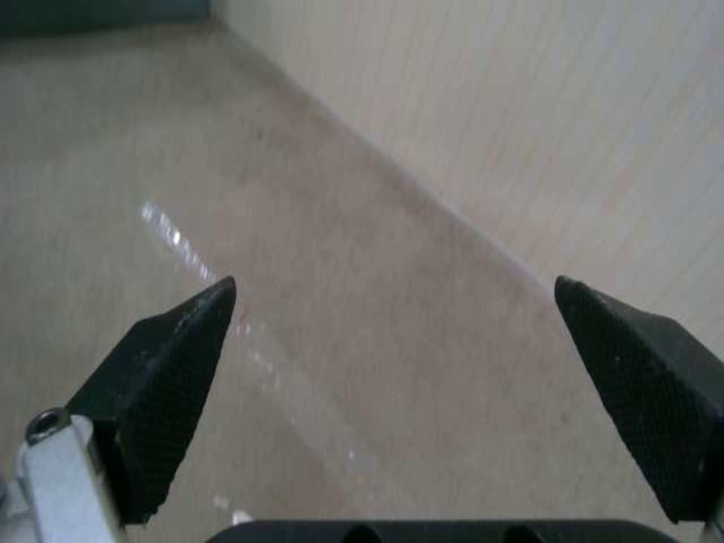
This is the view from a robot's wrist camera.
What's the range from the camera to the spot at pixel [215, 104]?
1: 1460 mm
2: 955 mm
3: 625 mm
3
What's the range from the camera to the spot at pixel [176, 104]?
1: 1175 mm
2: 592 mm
2
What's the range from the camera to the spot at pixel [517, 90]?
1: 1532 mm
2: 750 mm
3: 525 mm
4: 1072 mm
3
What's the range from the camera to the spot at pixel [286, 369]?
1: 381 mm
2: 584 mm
1
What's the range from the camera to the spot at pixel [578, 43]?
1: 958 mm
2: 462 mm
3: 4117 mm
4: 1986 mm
2
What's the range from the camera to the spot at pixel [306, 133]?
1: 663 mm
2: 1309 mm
1
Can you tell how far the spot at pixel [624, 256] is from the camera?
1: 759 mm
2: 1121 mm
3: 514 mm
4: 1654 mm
3
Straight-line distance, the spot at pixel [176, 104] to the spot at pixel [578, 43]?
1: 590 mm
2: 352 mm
1
